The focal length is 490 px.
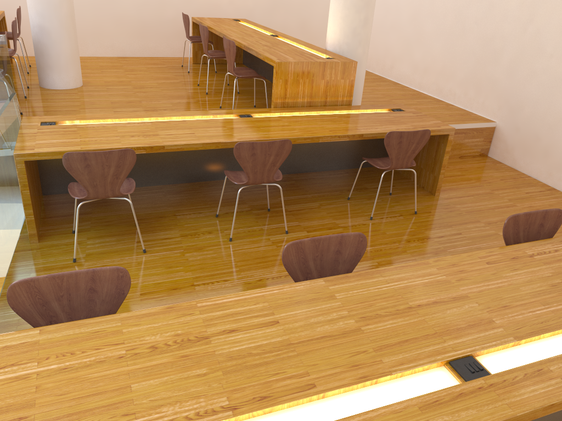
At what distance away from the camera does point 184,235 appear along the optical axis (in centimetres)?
330

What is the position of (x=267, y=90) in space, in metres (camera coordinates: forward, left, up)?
(5.66, 0.16, 1.39)

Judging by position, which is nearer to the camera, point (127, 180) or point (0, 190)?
point (0, 190)

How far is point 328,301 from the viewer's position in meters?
1.76

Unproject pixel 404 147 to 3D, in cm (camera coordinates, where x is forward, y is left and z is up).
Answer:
(351, -89, 46)

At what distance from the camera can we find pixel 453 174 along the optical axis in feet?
15.4

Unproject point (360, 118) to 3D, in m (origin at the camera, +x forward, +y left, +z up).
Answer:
(3.99, -0.65, 0.75)

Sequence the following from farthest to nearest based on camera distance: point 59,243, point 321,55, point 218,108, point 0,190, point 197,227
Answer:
point 218,108 → point 321,55 → point 197,227 → point 59,243 → point 0,190

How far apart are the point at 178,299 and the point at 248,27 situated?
14.0 feet

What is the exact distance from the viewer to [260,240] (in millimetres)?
3311

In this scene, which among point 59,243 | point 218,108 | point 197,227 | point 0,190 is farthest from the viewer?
point 218,108

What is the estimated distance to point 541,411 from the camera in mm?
1399

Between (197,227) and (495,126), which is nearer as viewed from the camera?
(197,227)

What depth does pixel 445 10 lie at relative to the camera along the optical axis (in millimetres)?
5648

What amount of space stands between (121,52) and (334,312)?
6267 millimetres

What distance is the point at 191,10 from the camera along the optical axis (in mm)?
6962

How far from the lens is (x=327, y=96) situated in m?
4.26

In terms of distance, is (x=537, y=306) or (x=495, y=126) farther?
(x=495, y=126)

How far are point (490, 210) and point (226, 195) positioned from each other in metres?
2.18

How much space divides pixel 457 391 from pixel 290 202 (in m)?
2.57

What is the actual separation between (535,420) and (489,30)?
4.64 metres

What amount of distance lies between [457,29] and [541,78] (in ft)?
4.32

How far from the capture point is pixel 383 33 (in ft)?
22.4
